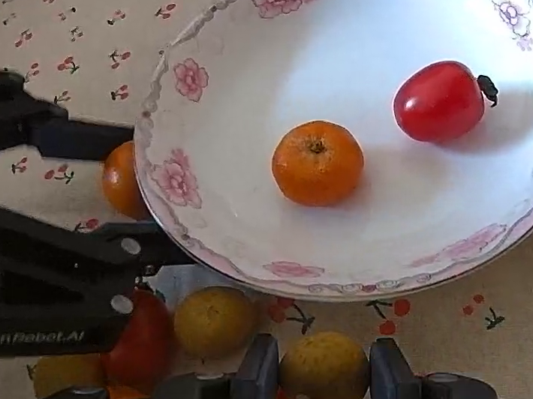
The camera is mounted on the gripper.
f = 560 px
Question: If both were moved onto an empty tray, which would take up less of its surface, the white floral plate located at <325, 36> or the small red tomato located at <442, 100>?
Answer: The small red tomato.

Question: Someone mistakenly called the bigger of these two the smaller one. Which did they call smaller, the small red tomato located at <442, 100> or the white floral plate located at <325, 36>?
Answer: The white floral plate.

